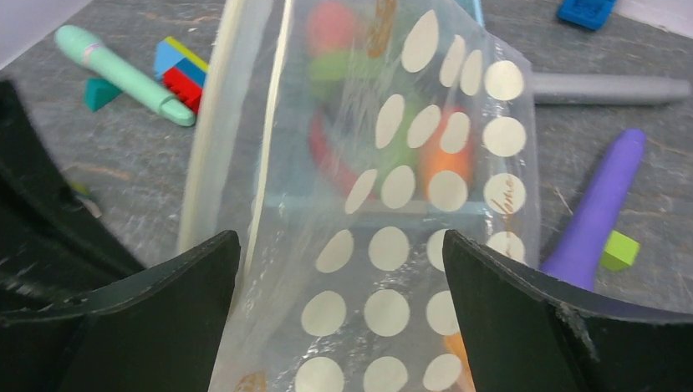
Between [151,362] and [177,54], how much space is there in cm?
45.6

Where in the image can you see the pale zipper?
(277, 78)

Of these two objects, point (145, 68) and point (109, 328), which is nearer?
point (109, 328)

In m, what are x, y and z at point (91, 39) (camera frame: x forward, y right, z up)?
(0.458, -0.328, 0.201)

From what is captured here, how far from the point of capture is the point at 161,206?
39.5 cm

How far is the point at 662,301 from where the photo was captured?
12.90 inches

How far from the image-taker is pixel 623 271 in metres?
0.34

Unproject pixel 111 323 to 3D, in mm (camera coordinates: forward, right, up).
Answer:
(67, -44, -24)

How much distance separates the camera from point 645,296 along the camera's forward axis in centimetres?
33.0

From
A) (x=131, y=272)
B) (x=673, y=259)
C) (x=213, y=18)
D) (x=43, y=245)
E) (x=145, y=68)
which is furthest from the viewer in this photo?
(x=213, y=18)

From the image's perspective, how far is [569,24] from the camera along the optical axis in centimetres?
47.7

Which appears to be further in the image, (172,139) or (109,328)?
(172,139)

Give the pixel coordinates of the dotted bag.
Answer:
(410,245)

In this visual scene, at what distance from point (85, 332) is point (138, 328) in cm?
1.6

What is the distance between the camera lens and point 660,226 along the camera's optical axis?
14.06 inches

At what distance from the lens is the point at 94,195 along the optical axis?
40.5 centimetres

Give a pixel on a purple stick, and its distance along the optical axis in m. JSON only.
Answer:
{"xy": [598, 203], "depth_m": 0.335}

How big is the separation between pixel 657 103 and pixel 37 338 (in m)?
0.54

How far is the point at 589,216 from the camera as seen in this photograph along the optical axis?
1.086ft

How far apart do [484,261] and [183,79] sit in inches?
16.95
